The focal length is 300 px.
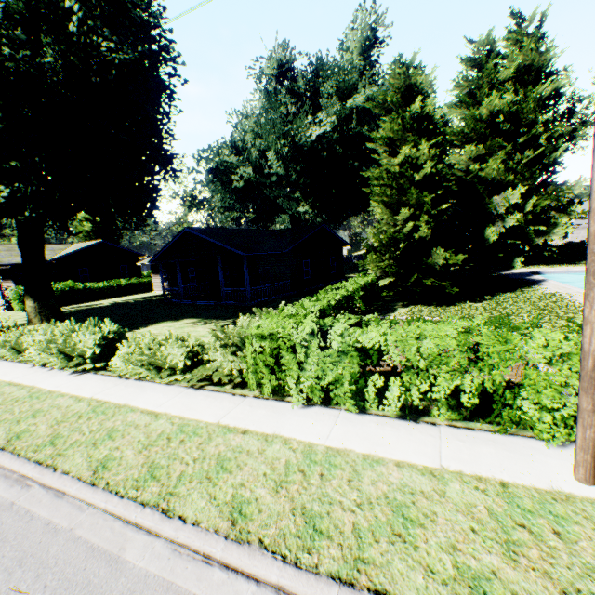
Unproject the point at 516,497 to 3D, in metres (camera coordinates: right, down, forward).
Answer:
(2.69, 2.46, 3.66)

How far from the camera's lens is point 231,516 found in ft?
12.2

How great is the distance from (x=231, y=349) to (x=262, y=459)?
349 centimetres

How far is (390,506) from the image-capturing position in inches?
145

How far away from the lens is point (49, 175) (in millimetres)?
16609

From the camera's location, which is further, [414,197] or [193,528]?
[414,197]

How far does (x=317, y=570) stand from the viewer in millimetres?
3006

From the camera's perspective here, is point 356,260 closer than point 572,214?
No

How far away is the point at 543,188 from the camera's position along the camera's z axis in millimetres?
31438

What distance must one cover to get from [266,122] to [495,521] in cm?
3049

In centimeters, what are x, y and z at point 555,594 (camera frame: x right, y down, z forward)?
(229, 264, 265)

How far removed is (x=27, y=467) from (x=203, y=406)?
2947 mm

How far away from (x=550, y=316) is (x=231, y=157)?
3190 centimetres

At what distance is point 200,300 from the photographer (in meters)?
24.4

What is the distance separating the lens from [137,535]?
3697 millimetres

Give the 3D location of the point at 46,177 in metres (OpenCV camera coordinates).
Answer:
(-12.96, -6.23, 15.38)

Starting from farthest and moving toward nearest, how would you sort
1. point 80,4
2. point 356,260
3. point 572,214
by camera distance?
1. point 356,260
2. point 572,214
3. point 80,4

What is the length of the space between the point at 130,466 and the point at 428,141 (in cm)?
1764

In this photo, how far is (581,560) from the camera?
2.91m

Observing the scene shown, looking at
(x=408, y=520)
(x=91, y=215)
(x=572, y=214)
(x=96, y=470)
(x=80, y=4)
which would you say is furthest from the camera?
(x=572, y=214)

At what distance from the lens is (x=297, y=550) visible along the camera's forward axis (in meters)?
3.22

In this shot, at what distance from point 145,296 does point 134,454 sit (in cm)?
3109
